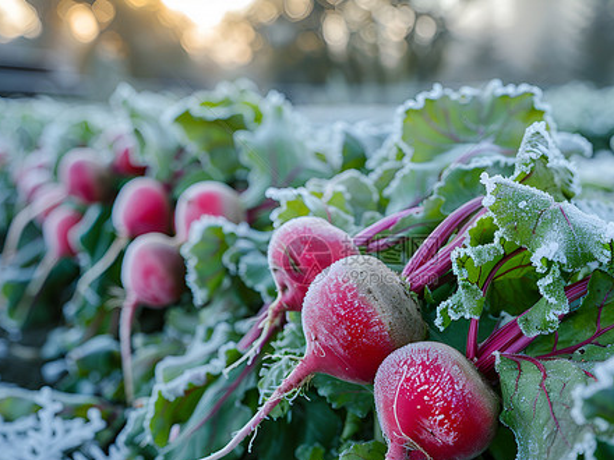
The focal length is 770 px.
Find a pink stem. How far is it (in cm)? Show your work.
Location: (515, 335)
Edge pixels: (475, 364), (589, 279)
Span in pixels = sqrt((589 - 475)**2 + (364 - 279)**2) = 142 px
Actual span ~ 4.9 cm
Depth = focal length * actual span / span in pixels = 770 * 4.9 / 142 = 26.6 cm
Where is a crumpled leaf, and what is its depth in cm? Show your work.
Location: (455, 138)
Edge pixels: (377, 179), (539, 94)
Span in pixels = sqrt((539 - 377)**2 + (179 - 94)**2) = 183 px
Actual span ~ 7.9 cm
Depth = focal length * actual span / span in pixels = 770 * 7.9 / 183 = 33.2 cm
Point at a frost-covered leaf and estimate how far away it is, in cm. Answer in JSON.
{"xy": [567, 251], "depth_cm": 23.7}
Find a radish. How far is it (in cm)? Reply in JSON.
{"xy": [345, 331], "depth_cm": 25.8}
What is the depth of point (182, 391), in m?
0.341
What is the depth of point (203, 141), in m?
0.474
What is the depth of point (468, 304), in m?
0.249
